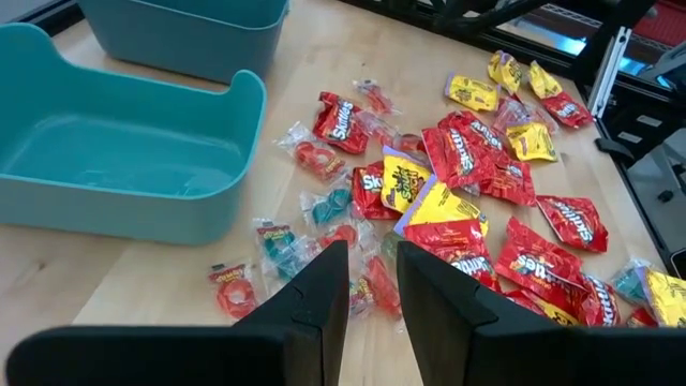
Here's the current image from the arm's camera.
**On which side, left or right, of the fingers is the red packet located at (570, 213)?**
right

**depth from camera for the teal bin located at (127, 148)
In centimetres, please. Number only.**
30.5

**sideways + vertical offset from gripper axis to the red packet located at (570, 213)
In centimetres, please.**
right by 23.7, down by 9.2

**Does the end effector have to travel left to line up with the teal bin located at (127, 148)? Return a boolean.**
true

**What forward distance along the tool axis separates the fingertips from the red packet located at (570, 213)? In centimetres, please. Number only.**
25.6

